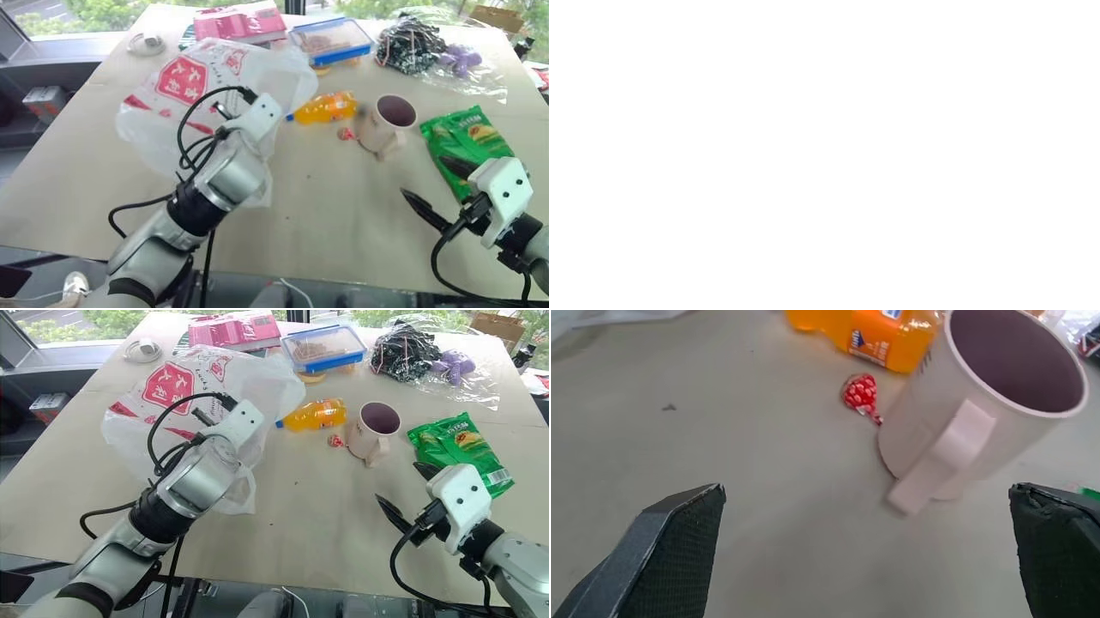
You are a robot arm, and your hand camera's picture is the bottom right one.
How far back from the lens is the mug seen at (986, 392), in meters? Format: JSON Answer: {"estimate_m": 0.180}
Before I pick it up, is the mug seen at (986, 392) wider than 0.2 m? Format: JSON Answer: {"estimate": false}
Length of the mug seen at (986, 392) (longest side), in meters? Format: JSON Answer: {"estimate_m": 0.118}
